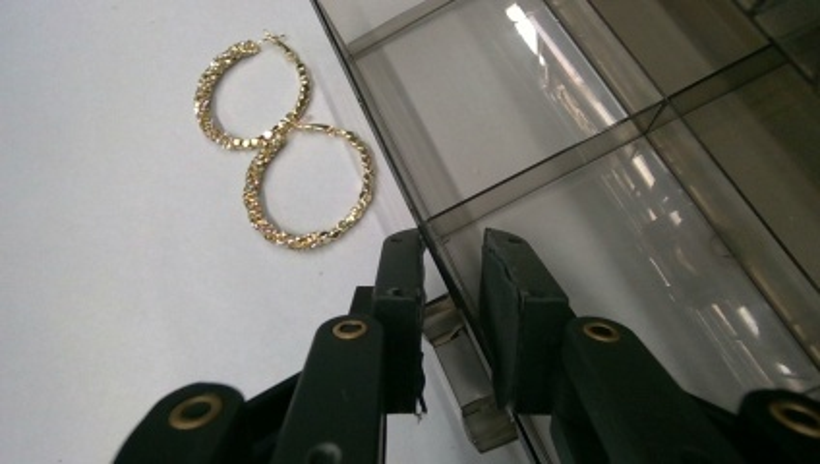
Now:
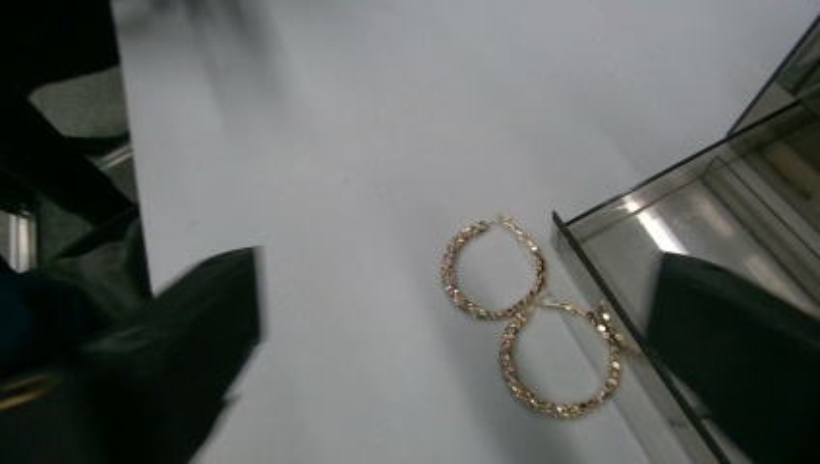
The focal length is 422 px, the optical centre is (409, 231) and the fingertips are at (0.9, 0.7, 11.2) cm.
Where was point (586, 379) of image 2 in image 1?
[336, 206]
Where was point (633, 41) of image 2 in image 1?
out of view
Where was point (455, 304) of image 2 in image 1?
[207, 136]
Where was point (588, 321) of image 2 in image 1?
[347, 141]
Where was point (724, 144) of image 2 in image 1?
out of view
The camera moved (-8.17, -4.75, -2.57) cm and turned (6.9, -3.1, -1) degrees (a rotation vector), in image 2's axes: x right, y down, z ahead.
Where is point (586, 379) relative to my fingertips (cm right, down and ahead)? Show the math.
In image 1: (336, 206)
Lens distortion: small
Without the rotation = (336, 206) rotated by (-6.9, 3.1, 1) degrees = (359, 256)
Parallax in x = 359 - 586 = -227 px
Pixels from centre = 359 - 409 = -50 px
Depth = (focal length · move right - pixels from centre · move ahead) / parallax = (422 · (-8.17) - (-50) · (-2.57)) / (-227) = (-3447.74 - 128.5) / (-227) = -3576.24 / (-227) = 15.8 cm
Right of the camera = (x - centre x) · depth / focal length = (586 - 409) · 15.8 / 422 = 6.6 cm
Down from the camera = (y - centre y) · depth / focal length = (379 - 231) · 15.8 / 422 = 5.5 cm
From the fingertips = (right, down, depth) - fingertips = (6.6, 5.5, 15.8) - (0.9, 0.7, 11.2) = (5.7, 4.8, 4.6) cm
Between the fingers? no
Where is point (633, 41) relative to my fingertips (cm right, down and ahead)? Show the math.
In image 1: out of view, so can't triangulate
Depth ≈ 20.9 cm
Right of the camera = (x - centre x) · depth / focal length = (633 - 409) · 20.9 / 422 = 11.1 cm
Down from the camera = (y - centre y) · depth / focal length = (41 - 231) · 20.9 / 422 = -9.4 cm
From the fingertips = (right, down, depth) - fingertips = (11.1, -9.4, 20.9) - (0.9, 0.7, 11.2) = (10.2, -10.1, 9.7) cm
Between the fingers? no
